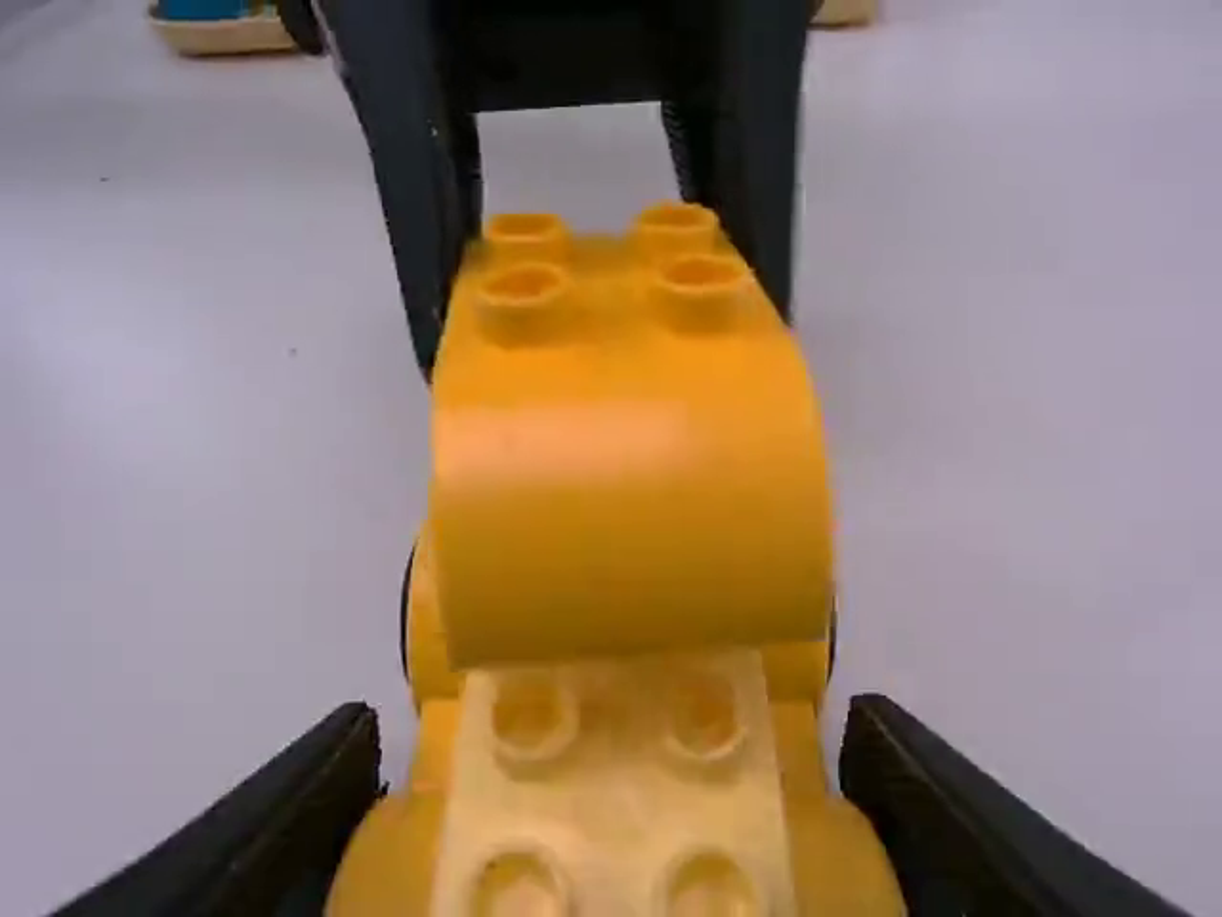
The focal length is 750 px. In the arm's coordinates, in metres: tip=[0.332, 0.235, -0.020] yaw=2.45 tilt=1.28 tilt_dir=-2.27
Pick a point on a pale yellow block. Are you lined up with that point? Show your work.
Pale yellow block: at (611, 774)
Where the gripper would land if it went straight down: (618, 741)
Error right in the image ≈ -0.001 m
Error up in the image ≈ -0.018 m
Image right, in the arm's axes = (cos(yaw), sin(yaw)) = (cos(2.45), sin(2.45)) = (-0.770, 0.638)
Image up, in the arm's axes = (-sin(yaw), cos(yaw)) = (-0.638, -0.770)
Move = error right × image right + error up × image up = -0.001 × (-0.770, 0.638) + (-0.018) × (-0.638, -0.770) = (0.012, 0.013) m
New position = tip + move = (0.332, 0.235) + (0.012, 0.013) = (0.344, 0.248) m
Distance to move = √(0.012² + 0.013²) = 0.018 m
Lined up (within 0.02 m)? 0.018 < 0.02, so yes
